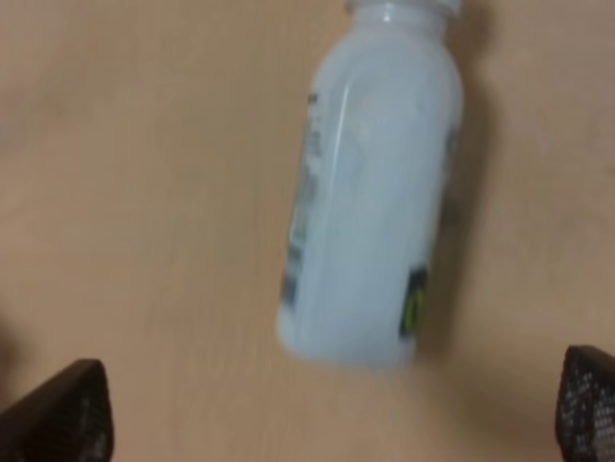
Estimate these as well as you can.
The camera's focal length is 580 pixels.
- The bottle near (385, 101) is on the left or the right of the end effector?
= right
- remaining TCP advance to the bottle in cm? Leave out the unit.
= 10.6
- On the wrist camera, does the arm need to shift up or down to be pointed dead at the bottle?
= up
